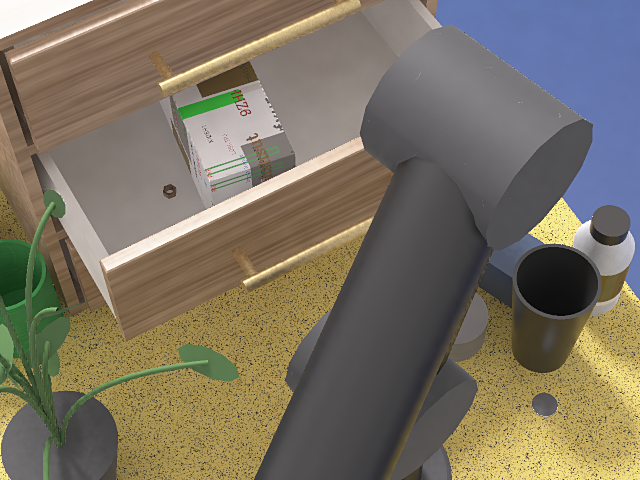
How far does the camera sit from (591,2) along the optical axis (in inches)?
93.64

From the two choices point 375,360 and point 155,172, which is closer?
point 375,360

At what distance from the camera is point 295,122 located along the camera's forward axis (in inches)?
41.80

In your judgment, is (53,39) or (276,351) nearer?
(53,39)

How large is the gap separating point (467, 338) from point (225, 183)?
9.66 inches

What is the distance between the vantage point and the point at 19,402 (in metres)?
1.062

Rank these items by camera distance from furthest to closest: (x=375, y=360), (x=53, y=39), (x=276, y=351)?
(x=276, y=351) → (x=53, y=39) → (x=375, y=360)

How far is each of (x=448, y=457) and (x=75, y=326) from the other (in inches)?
13.16

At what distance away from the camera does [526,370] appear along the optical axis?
3.512 feet

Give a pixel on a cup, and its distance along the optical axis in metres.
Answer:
[551, 292], 1.056 metres

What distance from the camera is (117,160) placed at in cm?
104.3

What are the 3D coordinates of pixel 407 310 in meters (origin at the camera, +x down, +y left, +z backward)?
(0.036, -0.045, -0.676)

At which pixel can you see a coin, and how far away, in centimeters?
[544, 405], 105.0 centimeters

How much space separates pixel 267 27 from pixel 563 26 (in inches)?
59.20

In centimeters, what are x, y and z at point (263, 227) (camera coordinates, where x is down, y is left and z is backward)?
(-0.9, 4.0, -93.5)

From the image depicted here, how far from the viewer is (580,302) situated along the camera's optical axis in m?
1.036

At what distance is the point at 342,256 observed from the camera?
1.135 m

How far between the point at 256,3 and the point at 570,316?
327 millimetres

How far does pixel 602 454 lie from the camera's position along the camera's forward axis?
1028 millimetres
